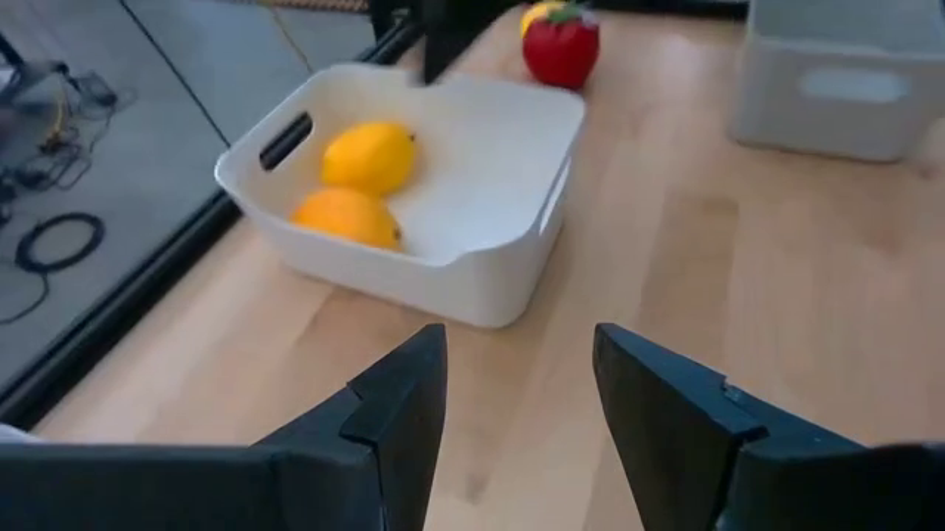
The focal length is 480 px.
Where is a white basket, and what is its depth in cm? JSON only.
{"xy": [477, 211], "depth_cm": 34.5}
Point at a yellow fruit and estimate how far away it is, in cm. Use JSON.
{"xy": [369, 157], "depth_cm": 33.3}
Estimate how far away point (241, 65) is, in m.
2.37
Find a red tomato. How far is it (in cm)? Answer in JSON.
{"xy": [563, 36], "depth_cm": 40.4}
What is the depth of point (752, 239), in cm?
30.9
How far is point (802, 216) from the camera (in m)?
0.32
